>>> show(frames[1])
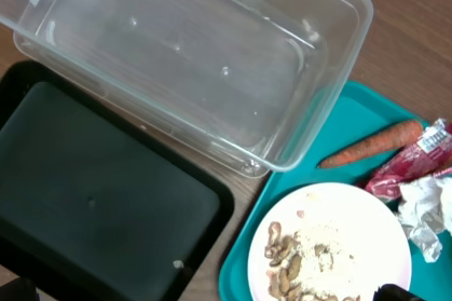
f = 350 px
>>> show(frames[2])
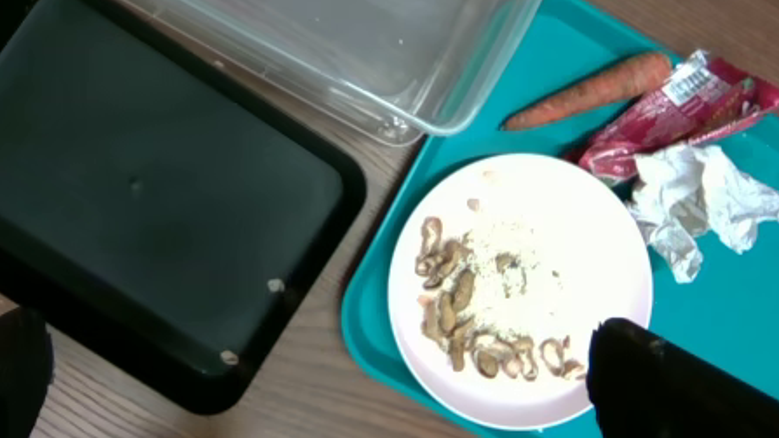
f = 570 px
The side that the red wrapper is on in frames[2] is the right.
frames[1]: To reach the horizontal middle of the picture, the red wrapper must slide left.
